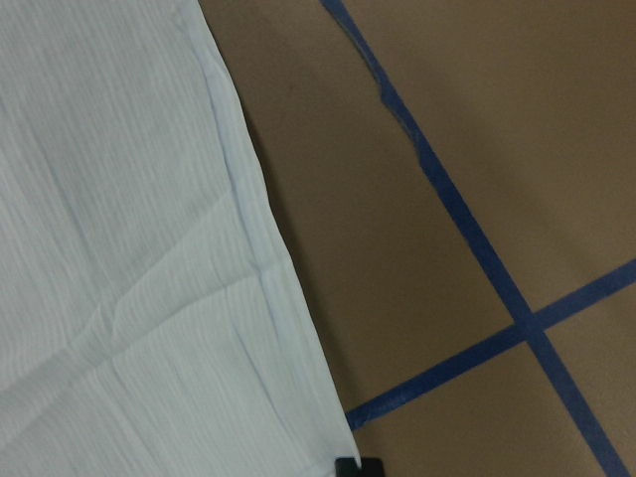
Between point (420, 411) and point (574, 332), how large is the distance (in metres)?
0.087

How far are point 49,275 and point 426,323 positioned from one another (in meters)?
0.220

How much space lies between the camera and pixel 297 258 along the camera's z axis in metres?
0.253

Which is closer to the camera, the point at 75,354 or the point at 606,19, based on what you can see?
the point at 606,19

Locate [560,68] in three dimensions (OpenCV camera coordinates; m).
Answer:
(0.124, -0.087, 0.235)

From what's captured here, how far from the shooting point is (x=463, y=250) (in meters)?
0.239

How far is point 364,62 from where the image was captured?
25.1 cm

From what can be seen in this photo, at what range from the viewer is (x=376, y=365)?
0.245 m

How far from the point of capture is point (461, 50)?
243mm

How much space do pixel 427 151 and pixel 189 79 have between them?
142mm

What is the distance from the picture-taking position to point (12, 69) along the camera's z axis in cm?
28.1

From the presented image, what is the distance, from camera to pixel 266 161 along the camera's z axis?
25.7 centimetres

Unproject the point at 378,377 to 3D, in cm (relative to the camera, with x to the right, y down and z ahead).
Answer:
(3.1, 7.5, 24.5)

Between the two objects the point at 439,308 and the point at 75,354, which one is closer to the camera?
the point at 439,308

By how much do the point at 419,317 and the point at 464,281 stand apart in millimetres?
30

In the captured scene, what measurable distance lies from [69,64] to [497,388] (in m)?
0.304

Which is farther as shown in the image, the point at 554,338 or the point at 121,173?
the point at 121,173

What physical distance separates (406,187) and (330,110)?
60mm

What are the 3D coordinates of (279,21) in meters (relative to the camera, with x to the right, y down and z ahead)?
(-0.022, -0.122, 0.259)

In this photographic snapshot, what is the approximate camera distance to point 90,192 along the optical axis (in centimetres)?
26.8

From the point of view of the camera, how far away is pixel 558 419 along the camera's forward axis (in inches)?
9.05
